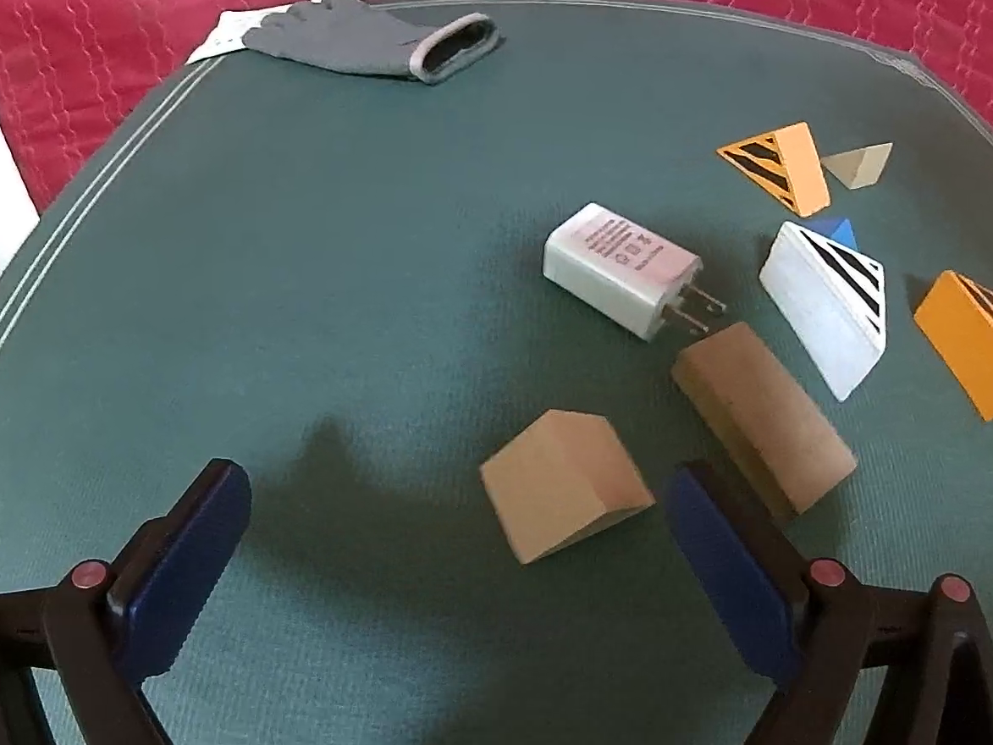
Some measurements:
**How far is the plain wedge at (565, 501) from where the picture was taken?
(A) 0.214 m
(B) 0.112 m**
(B)

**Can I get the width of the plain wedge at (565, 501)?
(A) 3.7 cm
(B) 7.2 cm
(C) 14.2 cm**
(A)

